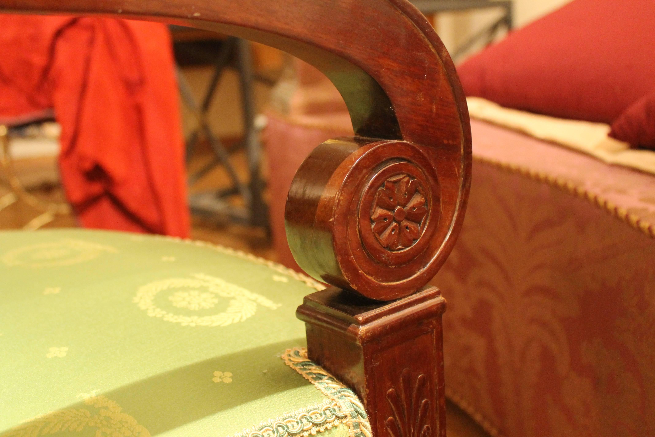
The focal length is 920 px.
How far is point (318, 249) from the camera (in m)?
0.422
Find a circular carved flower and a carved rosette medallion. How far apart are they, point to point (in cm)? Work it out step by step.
Circular carved flower: at (398, 212), depth ≈ 42.9 cm
Carved rosette medallion: at (398, 213), depth ≈ 42.9 cm
Difference across the image ≈ 0.0 cm
Depth difference = 42.9 - 42.9 = 0.0 cm
Total distance = √(difference across the image² + depth difference²) = √(0.0² + 0.0²) = 0.0 cm
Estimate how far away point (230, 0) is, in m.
0.384
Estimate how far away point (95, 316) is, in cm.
51.8
